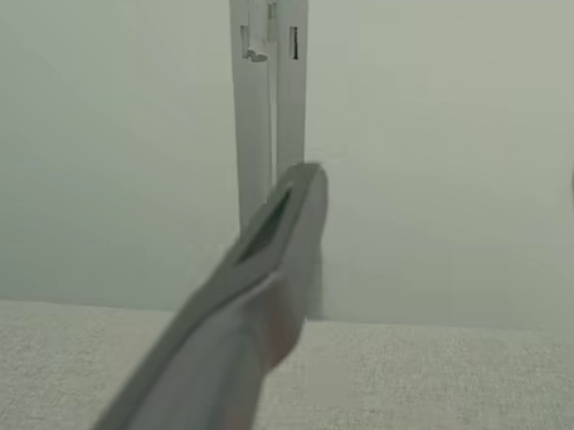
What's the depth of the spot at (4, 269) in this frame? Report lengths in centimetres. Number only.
84.9
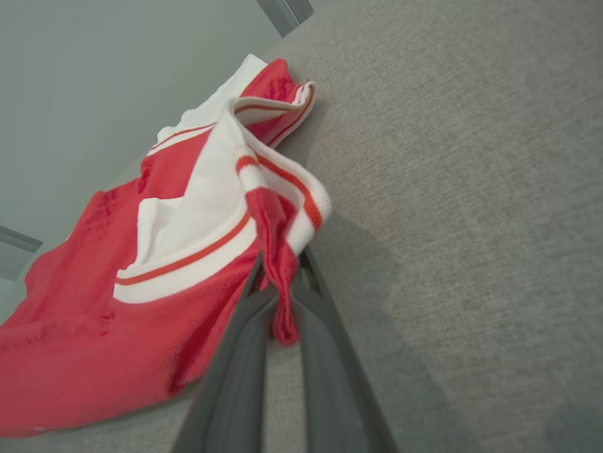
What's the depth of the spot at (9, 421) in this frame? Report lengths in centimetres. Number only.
17.7
